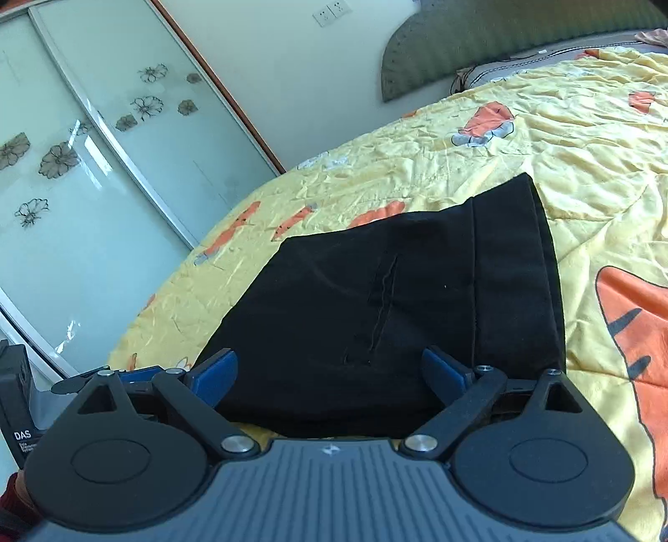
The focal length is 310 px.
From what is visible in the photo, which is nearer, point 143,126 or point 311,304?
point 311,304

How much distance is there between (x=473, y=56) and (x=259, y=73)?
1059 millimetres

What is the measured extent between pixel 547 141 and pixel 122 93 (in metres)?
1.495

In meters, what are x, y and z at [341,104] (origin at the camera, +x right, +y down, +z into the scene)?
(0.053, -0.864, 1.362)

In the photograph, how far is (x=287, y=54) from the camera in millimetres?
1241

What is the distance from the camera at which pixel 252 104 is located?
1.485 m

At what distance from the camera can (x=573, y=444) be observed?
0.044m

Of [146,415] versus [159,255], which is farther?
[159,255]

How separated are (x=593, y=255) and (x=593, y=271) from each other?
0.54 inches

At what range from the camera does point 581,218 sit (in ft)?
0.535

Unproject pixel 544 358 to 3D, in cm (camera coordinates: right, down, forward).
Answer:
(8.2, 3.0, 9.6)

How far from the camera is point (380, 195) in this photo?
0.386m

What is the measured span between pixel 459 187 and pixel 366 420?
245 mm

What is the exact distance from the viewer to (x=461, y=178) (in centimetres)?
29.6

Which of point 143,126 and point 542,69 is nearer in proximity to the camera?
point 542,69

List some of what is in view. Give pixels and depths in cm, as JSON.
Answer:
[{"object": "pants", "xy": [376, 300], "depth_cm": 18.0}]

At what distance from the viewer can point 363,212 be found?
1.223ft

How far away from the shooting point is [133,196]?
1.008 metres
